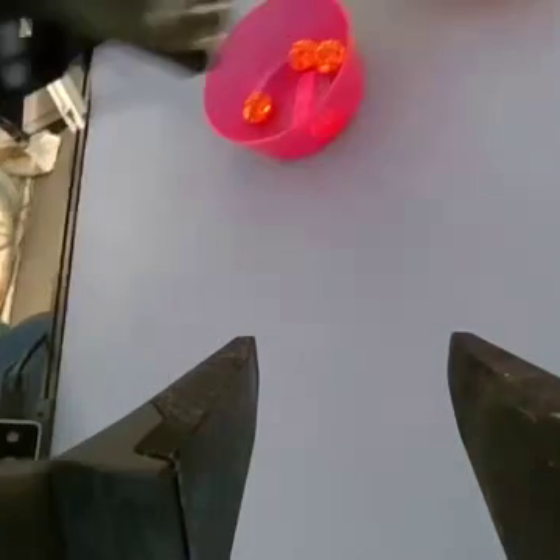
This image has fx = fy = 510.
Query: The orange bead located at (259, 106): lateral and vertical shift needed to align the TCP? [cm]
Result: Left 4.1 centimetres, up 4.4 centimetres
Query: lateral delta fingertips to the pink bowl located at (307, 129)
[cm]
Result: Left 0.5 centimetres
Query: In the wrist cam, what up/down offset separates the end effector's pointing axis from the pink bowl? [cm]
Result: Up 3.1 centimetres
